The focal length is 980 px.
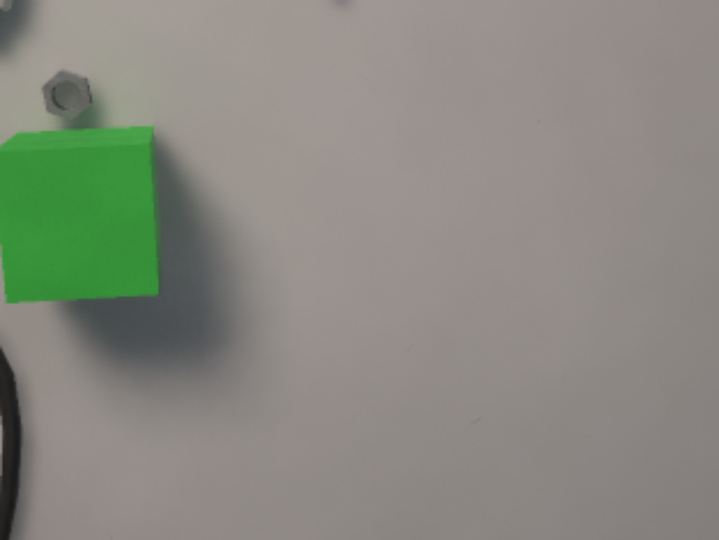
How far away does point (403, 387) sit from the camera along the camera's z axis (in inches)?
12.60

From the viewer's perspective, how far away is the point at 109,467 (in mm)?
310

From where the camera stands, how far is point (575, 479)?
1.112ft

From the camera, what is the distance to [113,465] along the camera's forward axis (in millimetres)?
310

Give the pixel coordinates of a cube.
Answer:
(79,214)

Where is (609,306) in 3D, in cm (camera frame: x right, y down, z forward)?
(7.8, 1.1, 32.5)

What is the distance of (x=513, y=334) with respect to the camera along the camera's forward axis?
0.322 meters

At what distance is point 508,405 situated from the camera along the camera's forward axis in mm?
328

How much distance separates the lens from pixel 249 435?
315 mm

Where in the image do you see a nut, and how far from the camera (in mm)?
[51,95], 271 mm

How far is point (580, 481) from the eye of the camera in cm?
33.9
